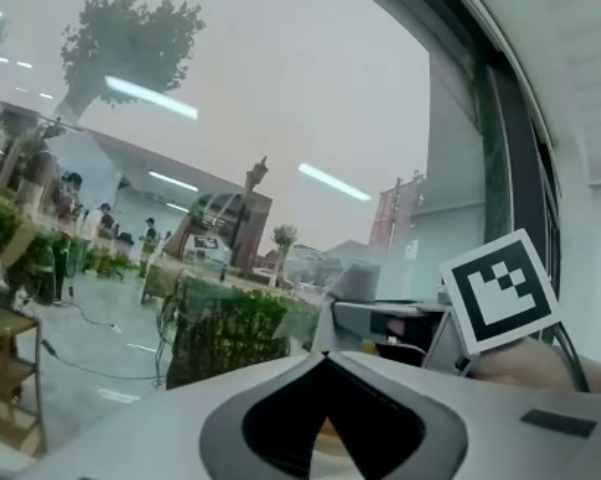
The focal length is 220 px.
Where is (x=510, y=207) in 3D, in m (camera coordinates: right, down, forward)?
(0.777, -0.132, 0.618)

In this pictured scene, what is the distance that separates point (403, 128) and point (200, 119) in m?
0.669

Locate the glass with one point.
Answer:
[229,84]

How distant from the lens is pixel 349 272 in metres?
0.215

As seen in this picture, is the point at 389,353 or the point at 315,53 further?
the point at 315,53

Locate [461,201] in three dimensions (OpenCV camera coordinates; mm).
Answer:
(635, -162, 750)

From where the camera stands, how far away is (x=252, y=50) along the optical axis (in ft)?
1.757

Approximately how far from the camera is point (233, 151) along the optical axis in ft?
1.751

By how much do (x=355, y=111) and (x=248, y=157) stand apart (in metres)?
0.384

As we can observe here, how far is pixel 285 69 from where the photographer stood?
0.565 metres

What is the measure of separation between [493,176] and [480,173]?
0.083m

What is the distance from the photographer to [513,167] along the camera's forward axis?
634mm

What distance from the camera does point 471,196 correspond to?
756 mm

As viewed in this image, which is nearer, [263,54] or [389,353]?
[389,353]

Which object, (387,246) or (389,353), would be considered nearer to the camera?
(389,353)

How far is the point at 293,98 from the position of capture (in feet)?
1.906

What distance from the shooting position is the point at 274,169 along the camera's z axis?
1.862 feet

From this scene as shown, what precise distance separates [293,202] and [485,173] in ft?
2.765
